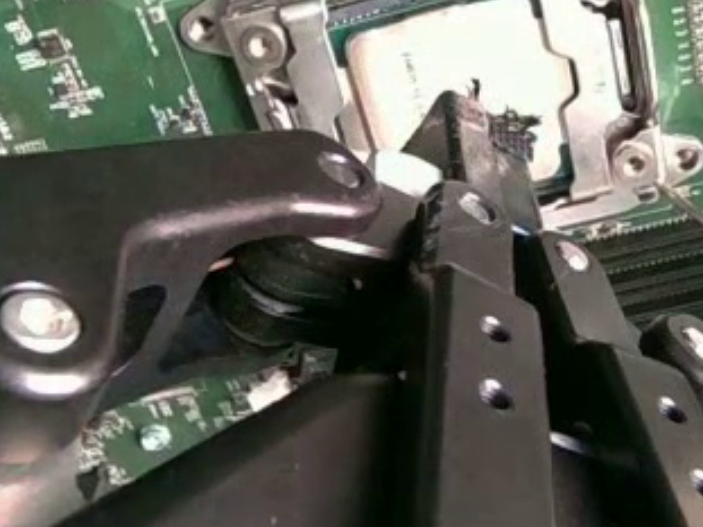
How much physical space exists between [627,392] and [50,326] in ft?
0.191

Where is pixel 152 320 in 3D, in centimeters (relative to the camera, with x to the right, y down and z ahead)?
(-2.1, 0.6, 9.8)

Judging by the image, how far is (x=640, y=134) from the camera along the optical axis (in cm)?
18.8

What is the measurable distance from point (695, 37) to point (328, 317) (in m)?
0.114

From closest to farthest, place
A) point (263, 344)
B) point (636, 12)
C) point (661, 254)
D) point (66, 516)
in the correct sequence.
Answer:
point (66, 516) → point (263, 344) → point (636, 12) → point (661, 254)

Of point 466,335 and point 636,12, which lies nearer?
point 466,335

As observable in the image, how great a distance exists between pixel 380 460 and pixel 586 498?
0.071 ft

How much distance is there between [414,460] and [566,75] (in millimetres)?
124

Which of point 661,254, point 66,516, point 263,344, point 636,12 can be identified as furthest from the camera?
point 661,254

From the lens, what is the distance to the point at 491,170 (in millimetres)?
141

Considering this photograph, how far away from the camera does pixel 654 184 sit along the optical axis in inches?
7.68

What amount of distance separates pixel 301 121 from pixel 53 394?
0.410ft

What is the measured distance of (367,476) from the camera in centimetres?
8.0

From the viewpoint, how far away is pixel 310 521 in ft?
0.242

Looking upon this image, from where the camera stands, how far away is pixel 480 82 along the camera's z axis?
181 mm

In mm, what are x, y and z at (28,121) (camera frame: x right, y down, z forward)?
(-71, -32, 199)

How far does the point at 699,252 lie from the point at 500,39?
75 mm

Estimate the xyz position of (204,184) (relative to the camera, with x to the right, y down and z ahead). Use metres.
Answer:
(-0.016, -0.009, 0.098)

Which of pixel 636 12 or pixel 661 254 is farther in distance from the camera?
pixel 661 254

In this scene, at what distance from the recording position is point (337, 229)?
0.109m

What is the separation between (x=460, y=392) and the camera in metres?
0.083

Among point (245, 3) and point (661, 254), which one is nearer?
point (245, 3)

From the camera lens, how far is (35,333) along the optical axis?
0.073 m
